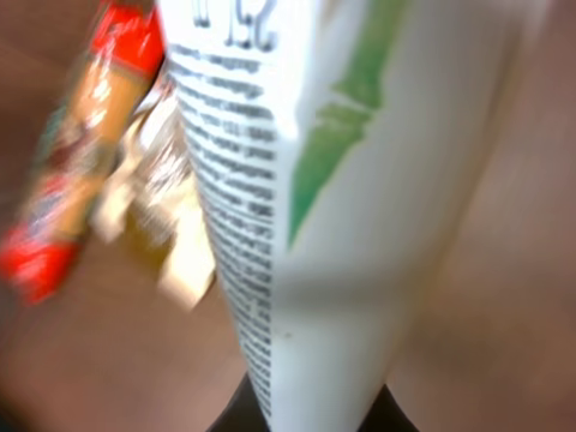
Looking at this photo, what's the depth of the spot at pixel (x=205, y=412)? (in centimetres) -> About 37.1 cm.
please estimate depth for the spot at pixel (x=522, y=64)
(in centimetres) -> About 28.9 cm.
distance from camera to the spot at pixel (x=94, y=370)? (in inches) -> About 16.4 in.
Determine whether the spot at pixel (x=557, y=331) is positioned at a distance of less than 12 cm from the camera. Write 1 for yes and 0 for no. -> 0
